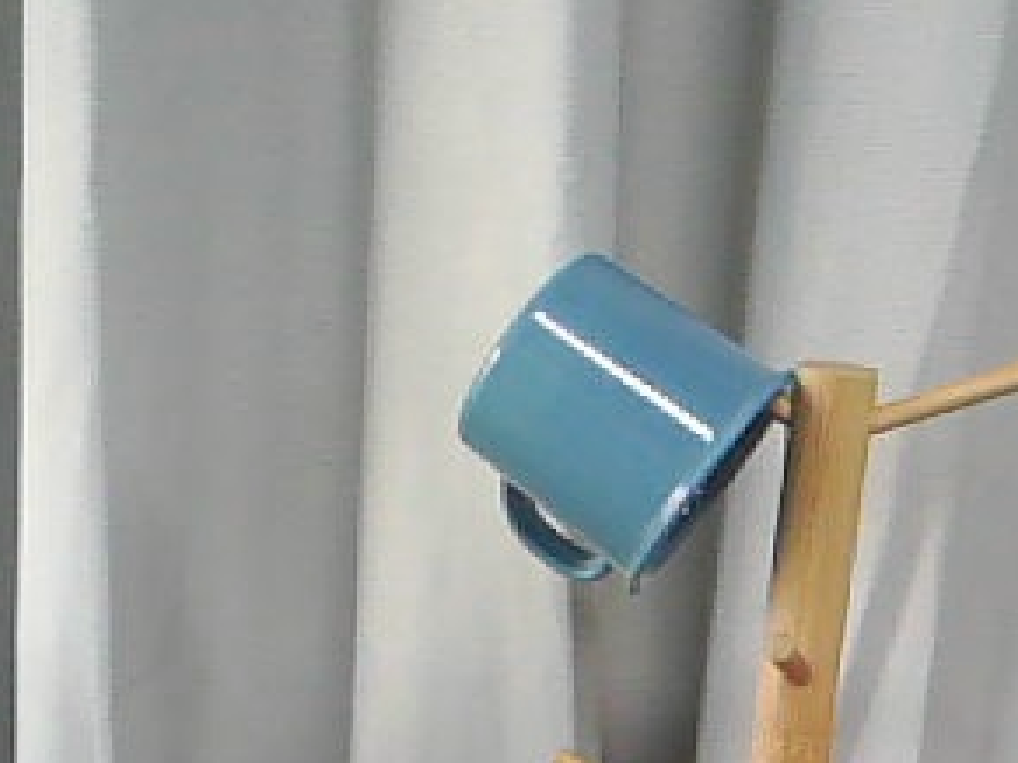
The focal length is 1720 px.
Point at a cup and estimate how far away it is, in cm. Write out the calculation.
Pixel: (617, 411)
Opposite edges: (491, 351), (709, 497)
Size in the image = sqrt((709 - 491)^2 + (497 - 351)^2) = 262 px
True size ≈ 7.0 cm
Distance from the camera = focal length * true size / size in the image = 1720 * 7.0 / 262 = 46.0 cm
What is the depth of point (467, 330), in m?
0.611
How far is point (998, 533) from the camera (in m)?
0.582
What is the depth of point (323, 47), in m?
0.608
